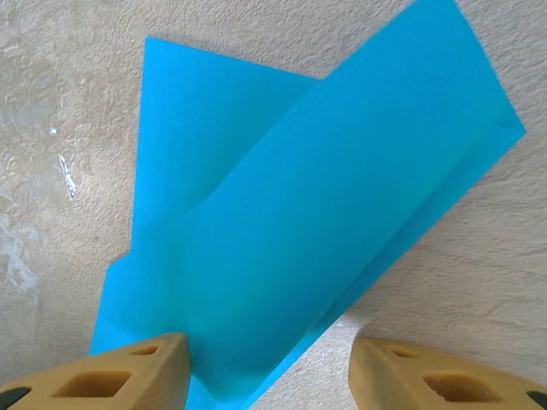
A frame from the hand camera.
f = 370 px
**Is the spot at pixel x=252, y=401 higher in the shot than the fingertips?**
no

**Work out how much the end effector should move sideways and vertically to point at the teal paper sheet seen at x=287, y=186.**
right by 0.002 m, up by 0.044 m

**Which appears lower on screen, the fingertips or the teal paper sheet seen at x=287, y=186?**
the fingertips

